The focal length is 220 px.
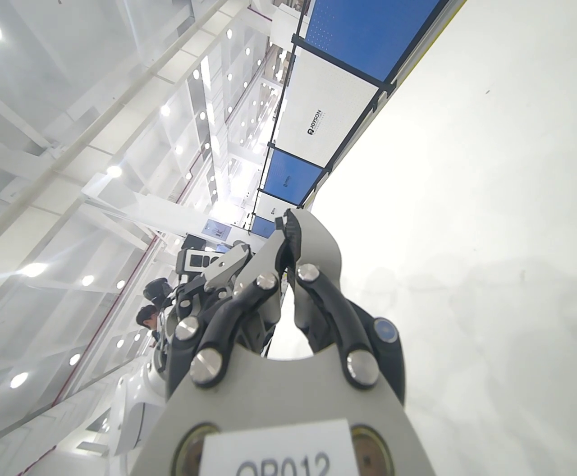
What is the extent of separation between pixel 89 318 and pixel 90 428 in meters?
2.67

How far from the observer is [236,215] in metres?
7.43

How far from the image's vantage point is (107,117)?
16.513 feet

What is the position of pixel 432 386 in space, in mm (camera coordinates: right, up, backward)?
(99, -110, -142)

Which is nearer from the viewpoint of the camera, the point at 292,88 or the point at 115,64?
the point at 292,88

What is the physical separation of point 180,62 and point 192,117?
147.2 cm

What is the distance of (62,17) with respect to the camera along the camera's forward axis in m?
3.94

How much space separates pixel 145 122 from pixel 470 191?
23.441ft

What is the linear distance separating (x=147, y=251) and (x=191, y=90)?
18.215ft

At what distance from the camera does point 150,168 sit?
618.3 centimetres

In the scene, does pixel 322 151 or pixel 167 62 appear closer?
pixel 322 151

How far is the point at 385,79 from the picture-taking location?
2014 millimetres

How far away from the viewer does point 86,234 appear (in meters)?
5.08

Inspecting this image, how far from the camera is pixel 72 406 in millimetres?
5254

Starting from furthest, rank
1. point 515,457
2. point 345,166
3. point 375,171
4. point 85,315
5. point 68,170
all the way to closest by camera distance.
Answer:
1. point 85,315
2. point 68,170
3. point 345,166
4. point 375,171
5. point 515,457

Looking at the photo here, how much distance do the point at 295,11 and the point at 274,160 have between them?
7.76m

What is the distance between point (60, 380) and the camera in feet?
17.99

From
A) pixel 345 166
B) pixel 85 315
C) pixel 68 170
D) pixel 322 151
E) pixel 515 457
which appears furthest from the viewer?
pixel 85 315

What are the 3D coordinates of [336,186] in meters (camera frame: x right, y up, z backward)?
(0.122, 0.113, -0.539)

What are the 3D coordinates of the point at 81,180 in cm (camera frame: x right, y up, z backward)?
(-484.1, 111.2, -459.4)

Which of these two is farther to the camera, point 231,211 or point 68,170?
point 231,211

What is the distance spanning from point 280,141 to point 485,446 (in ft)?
10.32

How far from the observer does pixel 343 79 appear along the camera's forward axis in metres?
2.09
